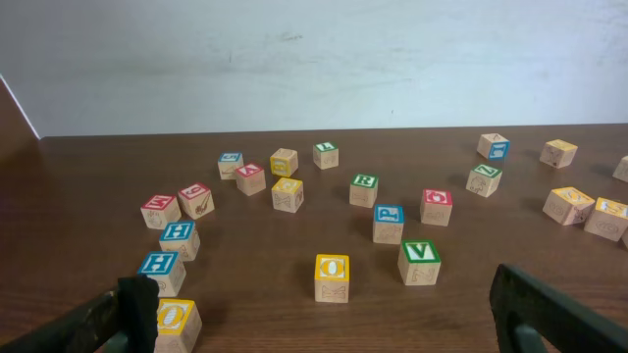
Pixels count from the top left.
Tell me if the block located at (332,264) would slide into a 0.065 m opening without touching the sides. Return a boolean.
True
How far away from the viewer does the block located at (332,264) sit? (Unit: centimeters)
Roughly 29.0 cm.
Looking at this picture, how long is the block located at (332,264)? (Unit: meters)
Roughly 0.042 m.
